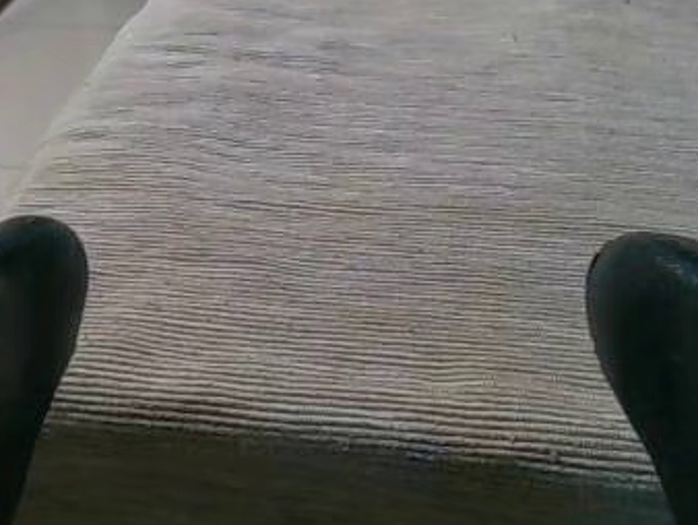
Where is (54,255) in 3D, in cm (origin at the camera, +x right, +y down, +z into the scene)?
(-3.5, -0.1, 9.6)

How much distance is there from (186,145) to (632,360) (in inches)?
4.98

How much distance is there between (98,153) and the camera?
193mm

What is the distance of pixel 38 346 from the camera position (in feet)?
0.293

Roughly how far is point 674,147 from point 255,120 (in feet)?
0.323

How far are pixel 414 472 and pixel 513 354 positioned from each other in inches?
1.07

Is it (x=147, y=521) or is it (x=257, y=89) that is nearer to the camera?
(x=147, y=521)

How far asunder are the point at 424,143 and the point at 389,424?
7.9 centimetres

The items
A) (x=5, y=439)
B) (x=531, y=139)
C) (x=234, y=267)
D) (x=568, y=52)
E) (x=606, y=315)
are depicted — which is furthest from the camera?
(x=568, y=52)

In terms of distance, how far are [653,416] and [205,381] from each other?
77 mm

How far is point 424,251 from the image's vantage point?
0.169 meters

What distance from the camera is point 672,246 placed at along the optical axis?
0.094 metres

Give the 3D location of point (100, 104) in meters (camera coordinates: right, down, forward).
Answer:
(-0.065, -0.041, 0.210)

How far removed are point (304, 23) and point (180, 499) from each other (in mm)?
147

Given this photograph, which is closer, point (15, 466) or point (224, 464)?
point (15, 466)

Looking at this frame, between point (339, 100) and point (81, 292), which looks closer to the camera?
point (81, 292)

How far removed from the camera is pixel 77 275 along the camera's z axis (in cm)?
10.5

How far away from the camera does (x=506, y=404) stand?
143mm

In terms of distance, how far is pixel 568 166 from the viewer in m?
0.190

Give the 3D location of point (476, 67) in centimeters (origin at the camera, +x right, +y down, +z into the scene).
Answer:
(3.4, -5.3, 22.3)

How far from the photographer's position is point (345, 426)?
140 millimetres

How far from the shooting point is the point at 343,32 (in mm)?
238

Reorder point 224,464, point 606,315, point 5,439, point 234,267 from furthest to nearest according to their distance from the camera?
point 234,267
point 224,464
point 606,315
point 5,439
